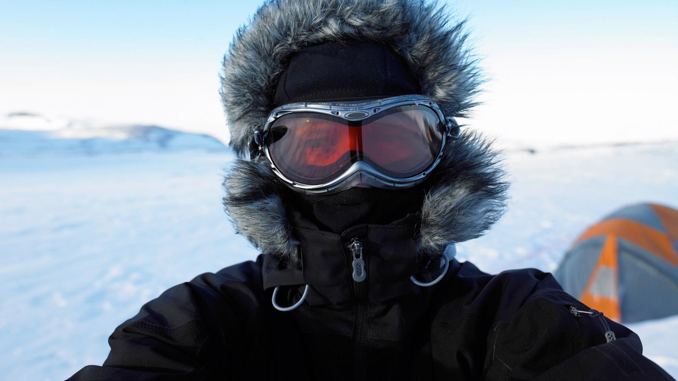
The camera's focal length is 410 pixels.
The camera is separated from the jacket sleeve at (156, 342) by 35 cm.
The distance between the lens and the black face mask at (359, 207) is 42 cm.
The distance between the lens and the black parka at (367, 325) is 41 cm.
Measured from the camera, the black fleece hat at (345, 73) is 41 cm away.
